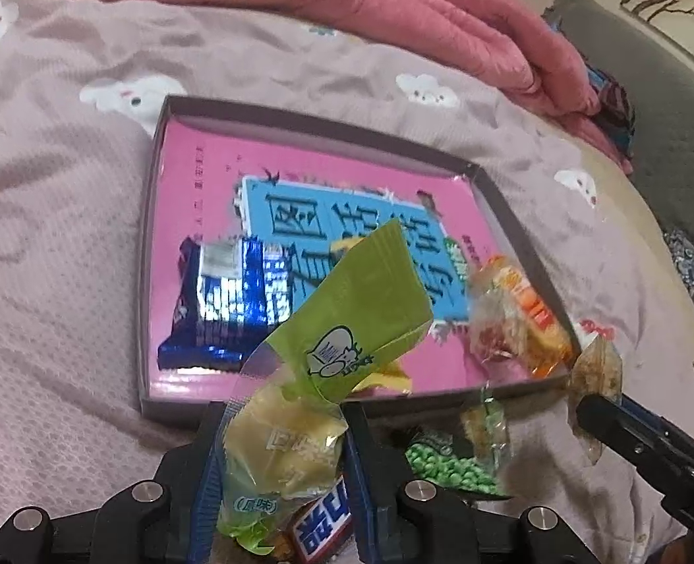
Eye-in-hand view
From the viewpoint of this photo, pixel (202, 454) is 8.4 cm away.
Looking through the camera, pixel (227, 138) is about 28.4 cm away.
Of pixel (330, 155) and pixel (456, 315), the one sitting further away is pixel (330, 155).
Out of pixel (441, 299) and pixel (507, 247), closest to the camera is pixel (441, 299).
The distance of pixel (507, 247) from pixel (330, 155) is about 17.7 cm.
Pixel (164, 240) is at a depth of 20.9 cm.
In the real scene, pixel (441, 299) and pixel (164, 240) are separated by 18.4 cm, point to point.
